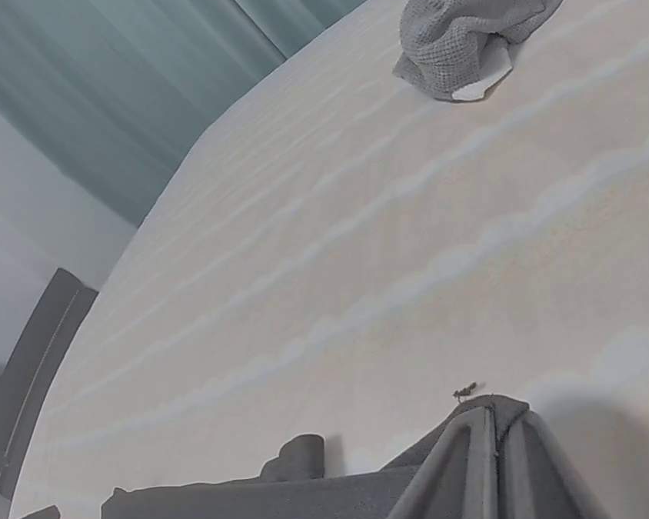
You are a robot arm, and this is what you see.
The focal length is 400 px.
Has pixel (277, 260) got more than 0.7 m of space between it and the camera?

no

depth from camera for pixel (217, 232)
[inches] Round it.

approximately 19 in

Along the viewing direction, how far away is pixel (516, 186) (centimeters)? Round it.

approximately 17 cm

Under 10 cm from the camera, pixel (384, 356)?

no

